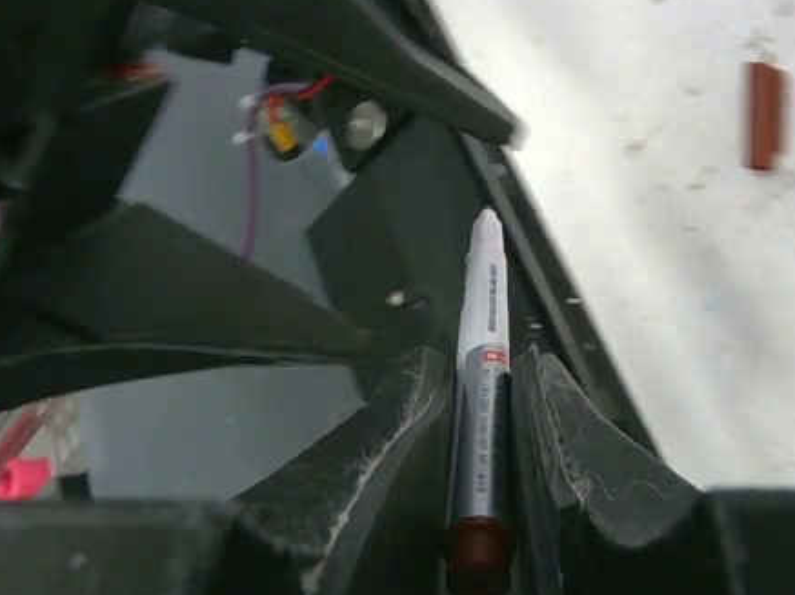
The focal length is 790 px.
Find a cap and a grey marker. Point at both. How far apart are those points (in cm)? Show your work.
Cap: pixel (766, 115), depth: about 31.1 cm
Grey marker: pixel (481, 324), depth: about 15.6 cm
Difference in the image plane: about 13.1 cm
Depth difference = 31.1 - 15.6 = 15.5 cm
Total distance = sqrt(difference in the image plane^2 + depth difference^2) = sqrt(13.1^2 + 15.5^2) = 20.3 cm
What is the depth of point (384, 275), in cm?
45.7
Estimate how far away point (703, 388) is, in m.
0.323
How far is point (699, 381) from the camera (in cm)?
32.4
